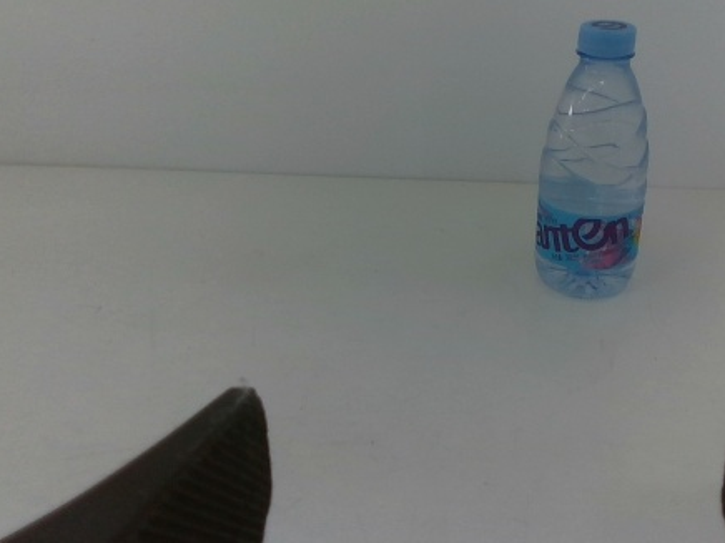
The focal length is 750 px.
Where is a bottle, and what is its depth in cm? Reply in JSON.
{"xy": [594, 158], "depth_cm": 43.1}
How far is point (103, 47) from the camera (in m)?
0.619
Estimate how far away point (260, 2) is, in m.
0.590
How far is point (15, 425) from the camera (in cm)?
36.4
